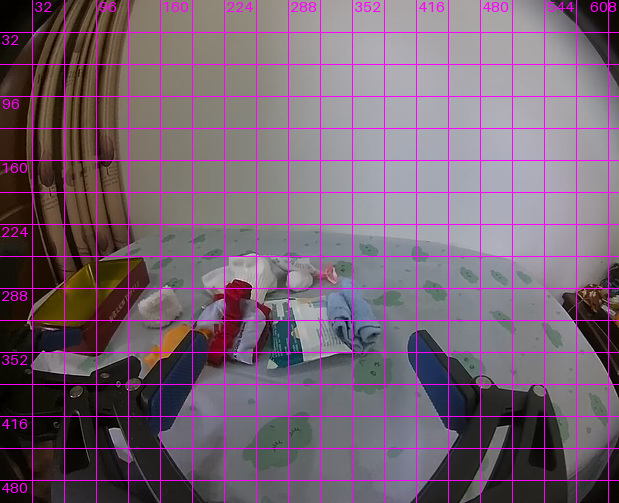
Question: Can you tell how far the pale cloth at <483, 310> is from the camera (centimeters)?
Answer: around 32.1cm

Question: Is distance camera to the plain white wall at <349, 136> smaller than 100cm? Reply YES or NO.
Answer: YES

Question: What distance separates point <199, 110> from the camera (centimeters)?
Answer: around 54.1cm

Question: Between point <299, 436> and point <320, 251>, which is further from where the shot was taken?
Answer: point <320, 251>

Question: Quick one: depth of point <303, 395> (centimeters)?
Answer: around 21.7cm

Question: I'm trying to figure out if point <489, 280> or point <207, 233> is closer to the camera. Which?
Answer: point <489, 280>

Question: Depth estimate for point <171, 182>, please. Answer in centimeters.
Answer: around 66.5cm

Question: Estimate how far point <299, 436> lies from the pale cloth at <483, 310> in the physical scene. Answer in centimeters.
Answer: around 34.5cm

